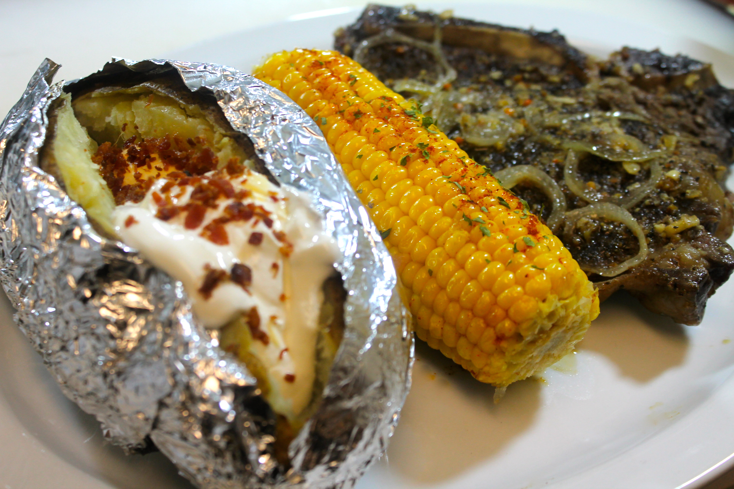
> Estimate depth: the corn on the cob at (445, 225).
Roughly 228 millimeters.
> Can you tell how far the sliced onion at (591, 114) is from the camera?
Roughly 318 millimeters.
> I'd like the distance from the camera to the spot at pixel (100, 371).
Roughly 185 millimeters.
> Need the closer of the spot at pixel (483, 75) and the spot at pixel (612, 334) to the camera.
The spot at pixel (612, 334).
